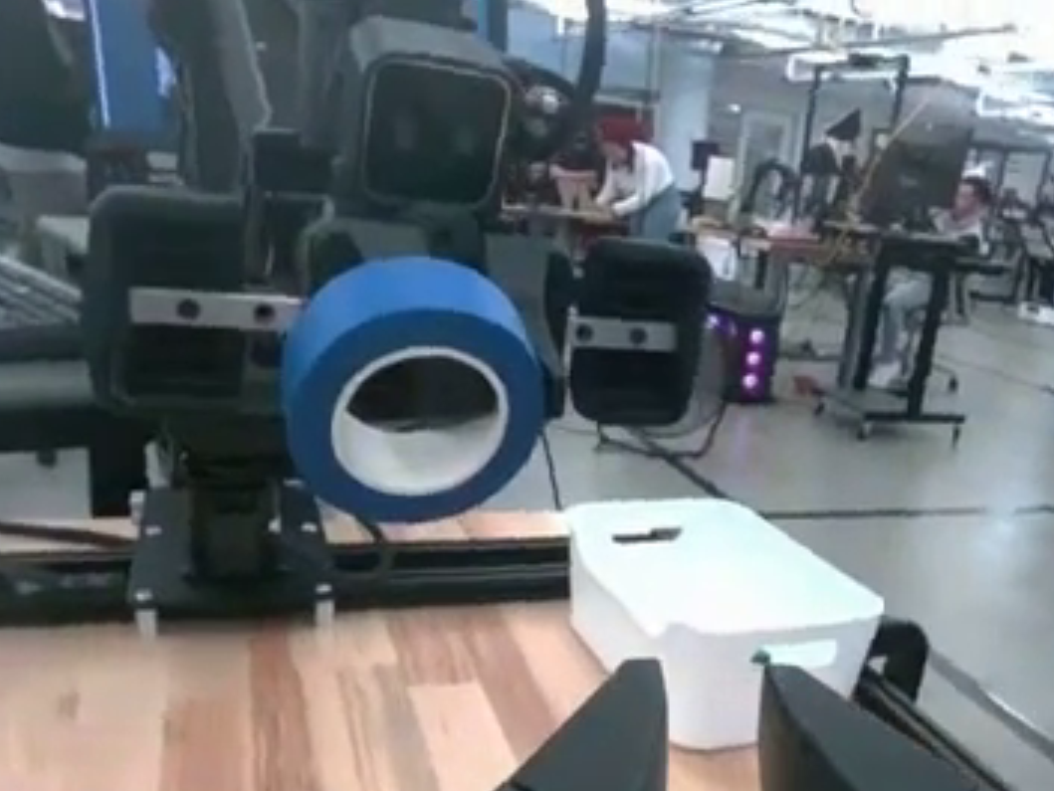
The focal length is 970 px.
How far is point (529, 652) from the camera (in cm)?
63.6
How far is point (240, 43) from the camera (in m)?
0.462
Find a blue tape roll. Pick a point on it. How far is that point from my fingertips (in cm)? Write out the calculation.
Where the fingertips would meet: at (716, 699), depth ≈ 10.9 cm
Blue tape roll: at (404, 308), depth ≈ 21.1 cm
Ahead = object depth − fingertip depth = 21.1 − 10.9 = 10.2 cm
Right of the fingertips ≈ -5.8 cm
Down from the fingertips ≈ -6.7 cm
Straight-line distance = √(ahead² + right² + down²) = √(10.2² + (-5.8)² + (-6.7)²) = 13.5 cm
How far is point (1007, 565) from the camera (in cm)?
339.7
